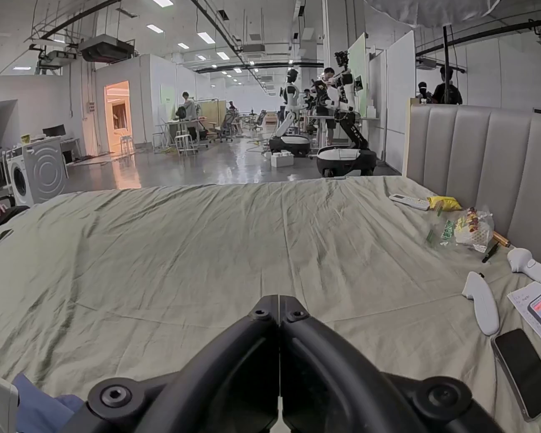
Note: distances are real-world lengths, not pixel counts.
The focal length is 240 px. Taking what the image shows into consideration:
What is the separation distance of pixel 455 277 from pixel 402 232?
201 millimetres

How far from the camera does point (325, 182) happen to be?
993 mm

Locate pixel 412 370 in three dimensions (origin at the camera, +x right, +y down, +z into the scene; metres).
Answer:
(0.185, 0.210, 0.237)

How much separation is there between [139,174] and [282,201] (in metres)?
3.963

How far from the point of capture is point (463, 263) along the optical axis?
1.329 feet

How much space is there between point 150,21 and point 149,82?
2164 millimetres

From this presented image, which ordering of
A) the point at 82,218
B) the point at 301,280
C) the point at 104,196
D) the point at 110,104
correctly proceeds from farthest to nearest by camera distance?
the point at 110,104 > the point at 104,196 > the point at 82,218 > the point at 301,280

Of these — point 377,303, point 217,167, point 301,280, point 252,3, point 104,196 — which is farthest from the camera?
point 252,3

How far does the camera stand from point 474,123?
0.511 m

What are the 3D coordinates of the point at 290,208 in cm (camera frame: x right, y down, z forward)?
(6.5, -2.7, 76.1)

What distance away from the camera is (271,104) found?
6.461 metres

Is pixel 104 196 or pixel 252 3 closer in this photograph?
pixel 104 196

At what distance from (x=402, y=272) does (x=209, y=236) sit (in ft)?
1.525

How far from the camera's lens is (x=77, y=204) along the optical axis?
876 millimetres

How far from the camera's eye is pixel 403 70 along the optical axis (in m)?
2.165

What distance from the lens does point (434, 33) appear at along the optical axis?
507.1 cm

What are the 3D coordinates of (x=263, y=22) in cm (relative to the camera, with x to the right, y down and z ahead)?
(-30.4, -618.1, 588.3)

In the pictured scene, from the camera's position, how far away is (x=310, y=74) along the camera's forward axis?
6.268m

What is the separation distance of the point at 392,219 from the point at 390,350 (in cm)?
43.2

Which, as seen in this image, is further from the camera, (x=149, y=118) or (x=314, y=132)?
(x=149, y=118)

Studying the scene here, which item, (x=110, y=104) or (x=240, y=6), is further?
(x=110, y=104)

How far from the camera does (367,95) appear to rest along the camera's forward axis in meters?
3.138

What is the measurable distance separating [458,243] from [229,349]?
2.063 feet
